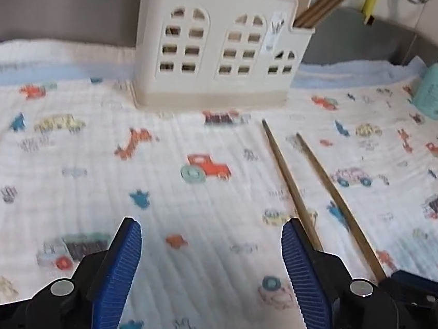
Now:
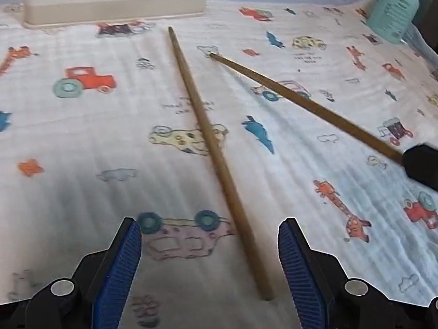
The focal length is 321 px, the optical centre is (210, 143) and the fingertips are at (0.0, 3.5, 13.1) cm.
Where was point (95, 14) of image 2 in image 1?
[200, 103]
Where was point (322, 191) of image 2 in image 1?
[381, 258]
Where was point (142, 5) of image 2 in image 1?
[238, 97]
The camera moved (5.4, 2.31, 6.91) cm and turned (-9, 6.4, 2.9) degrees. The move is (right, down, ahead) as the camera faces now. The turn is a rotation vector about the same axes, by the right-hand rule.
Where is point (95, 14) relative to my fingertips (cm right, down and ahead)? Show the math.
Match in image 1: (200, 103)
Lens distortion: too large to triangulate
Estimated depth: about 26.5 cm
Right of the camera: about -10.7 cm
Down from the camera: about -11.9 cm
Offset = (right, down, depth) - fingertips = (-10.7, -11.9, 26.5) - (0.0, 3.5, 13.1) = (-10.7, -15.4, 13.4) cm
Between the fingers? no
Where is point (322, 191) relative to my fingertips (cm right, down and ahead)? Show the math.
Match in image 1: (381, 258)
Lens distortion: too large to triangulate
Estimated depth: about 20.3 cm
Right of the camera: about 7.4 cm
Down from the camera: about 3.1 cm
Offset = (right, down, depth) - fingertips = (7.4, 3.1, 20.3) - (0.0, 3.5, 13.1) = (7.4, -0.4, 7.2) cm
Between the fingers? no
